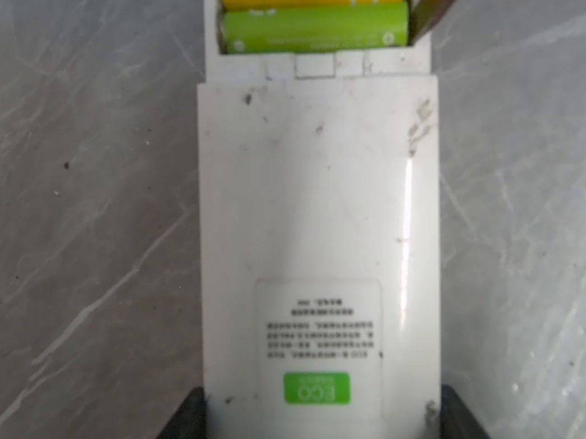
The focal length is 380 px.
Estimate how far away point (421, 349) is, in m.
0.082
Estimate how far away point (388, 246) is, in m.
0.082
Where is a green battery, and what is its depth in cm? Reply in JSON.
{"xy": [327, 28], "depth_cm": 8.4}
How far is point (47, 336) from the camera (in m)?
0.135
